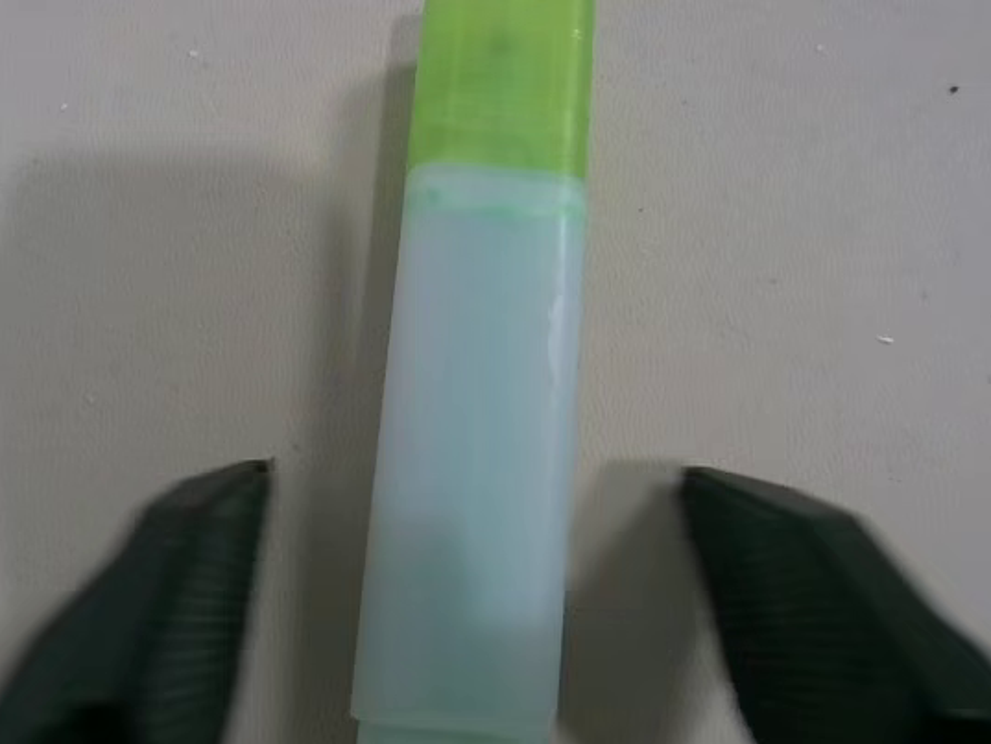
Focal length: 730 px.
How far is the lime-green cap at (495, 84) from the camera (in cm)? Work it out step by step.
Actual size ≈ 2.3 cm
Edges: (418, 81), (590, 88)
Size in pixels = √((590 - 418)² + (88 - 81)²) = 172 px
Distance from the camera = focal length × actual size / size in pixels = 730 × 2.3 / 172 = 9.8 cm
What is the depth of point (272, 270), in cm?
10.8
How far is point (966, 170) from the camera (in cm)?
10.9
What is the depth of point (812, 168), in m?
0.110
